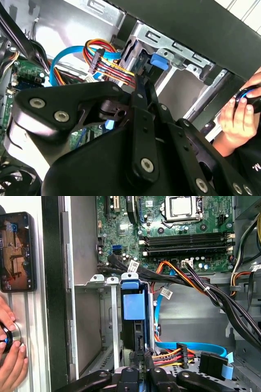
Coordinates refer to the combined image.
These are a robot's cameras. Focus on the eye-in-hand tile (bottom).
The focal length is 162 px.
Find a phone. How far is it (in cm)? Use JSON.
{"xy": [16, 251], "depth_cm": 33.8}
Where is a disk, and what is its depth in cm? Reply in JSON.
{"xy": [132, 306], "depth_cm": 16.4}
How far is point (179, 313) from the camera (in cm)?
31.2
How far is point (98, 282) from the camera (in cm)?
17.5
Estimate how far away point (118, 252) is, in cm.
30.1
